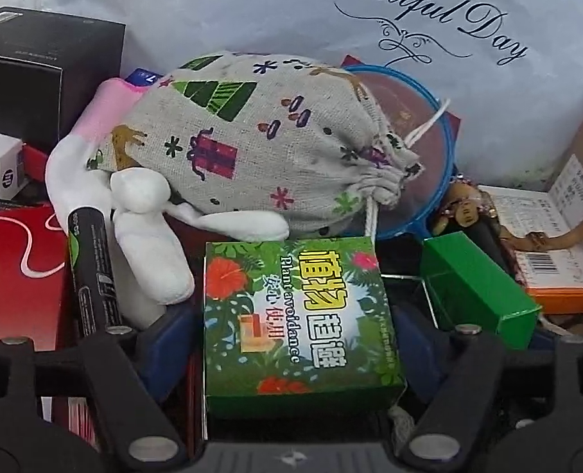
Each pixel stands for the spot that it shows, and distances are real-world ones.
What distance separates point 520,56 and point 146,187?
255mm

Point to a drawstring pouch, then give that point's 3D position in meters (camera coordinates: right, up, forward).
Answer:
(261,139), at (-0.012, 0.038, 0.184)

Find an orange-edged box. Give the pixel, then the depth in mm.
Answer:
(565, 278), 266 mm

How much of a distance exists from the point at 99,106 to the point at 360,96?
0.136 meters

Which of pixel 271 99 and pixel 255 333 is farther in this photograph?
pixel 271 99

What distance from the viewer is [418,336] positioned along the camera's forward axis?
0.382 feet

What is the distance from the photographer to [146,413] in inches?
2.81

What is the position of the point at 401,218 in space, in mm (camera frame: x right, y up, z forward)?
(55, 9, 237)

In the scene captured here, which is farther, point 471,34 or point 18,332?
point 471,34

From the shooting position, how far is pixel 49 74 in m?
0.199

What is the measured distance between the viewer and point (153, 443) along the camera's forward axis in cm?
6.4

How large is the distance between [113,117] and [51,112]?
0.107 ft

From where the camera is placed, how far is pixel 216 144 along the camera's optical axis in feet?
0.619

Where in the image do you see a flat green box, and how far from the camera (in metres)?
[299,324], 0.140 metres

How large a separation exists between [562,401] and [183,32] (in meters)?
0.284

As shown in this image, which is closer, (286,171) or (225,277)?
(225,277)

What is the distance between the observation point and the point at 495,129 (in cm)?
31.7

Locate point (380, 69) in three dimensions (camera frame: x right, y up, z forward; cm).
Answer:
(4.9, 9.1, 24.8)

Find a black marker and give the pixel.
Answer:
[93, 266]

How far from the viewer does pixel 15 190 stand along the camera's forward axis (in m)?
0.227

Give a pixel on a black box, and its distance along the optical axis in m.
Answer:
[22, 68], 0.197 m

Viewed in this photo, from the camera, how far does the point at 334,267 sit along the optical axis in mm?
152
